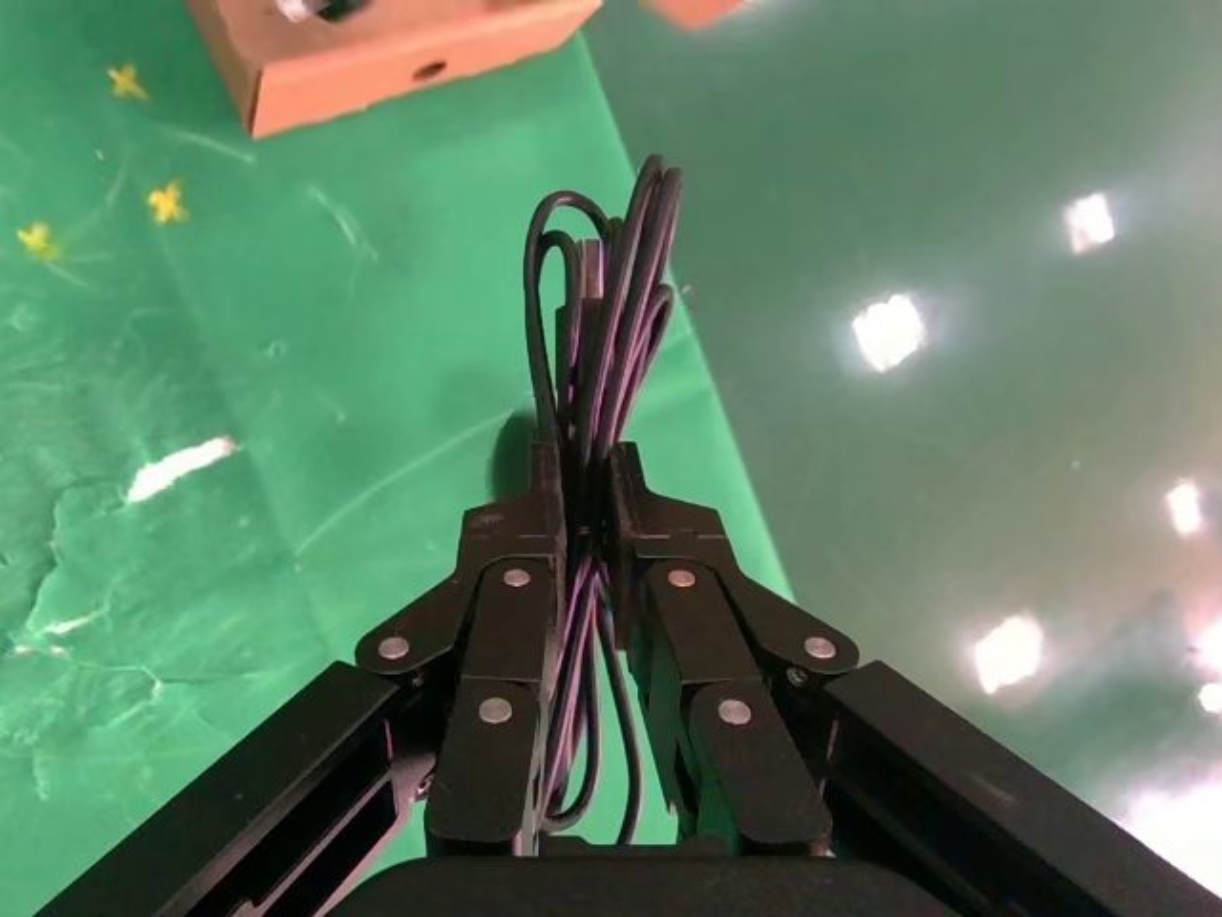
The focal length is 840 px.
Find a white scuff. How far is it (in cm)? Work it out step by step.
Pixel: (163, 472)
Endpoints: (126, 493), (231, 438)
Apparent size = √((231 − 126)² + (493 − 438)²) = 119 px
Real size ≈ 4.7 cm
Distance = focal length × real size / apparent size = 840 × 4.7 / 119 = 33.2 cm
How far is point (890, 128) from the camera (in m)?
0.57
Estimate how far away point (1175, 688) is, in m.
0.69
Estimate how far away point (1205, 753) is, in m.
0.70
